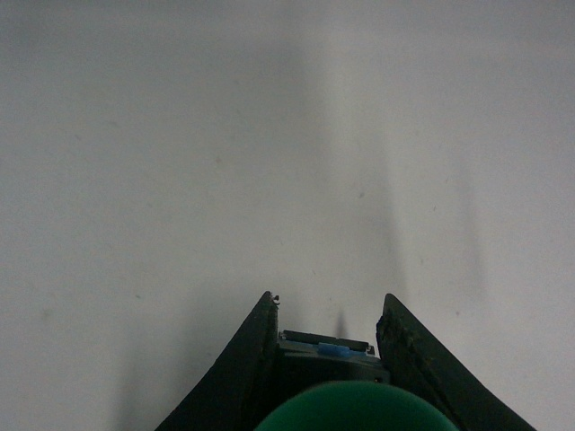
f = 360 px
Query: Compare the depth of the round green cap at [350, 411] and point [197, 296]. Which is farther?
A. point [197, 296] B. the round green cap at [350, 411]
Result: A
Query: How much distance separates the camera from the white table at [269, 135]?
A. 7 cm B. 15 cm C. 4 cm D. 2 cm
Result: B
Query: What's the 3D distance the round green cap at [350, 411] to the white table at [269, 135]?
A. 28 cm B. 11 cm C. 18 cm
Result: B
Query: What's the depth of point [532, 206] in this frame?
A. 15 cm B. 1 cm C. 7 cm D. 3 cm
Result: A
Query: depth from camera for point [310, 278]
A. 4 cm B. 2 cm C. 13 cm D. 7 cm
Result: C
Query: Checking: how far is point [268, 160] from my camera right now?
A. 22 cm B. 15 cm
Result: B
Query: Distance of point [556, 214] from the lens?
A. 27 cm B. 15 cm
Result: B
Query: How far into the scene is point [401, 64], counting from the camera?
A. 17 cm B. 28 cm
Result: A
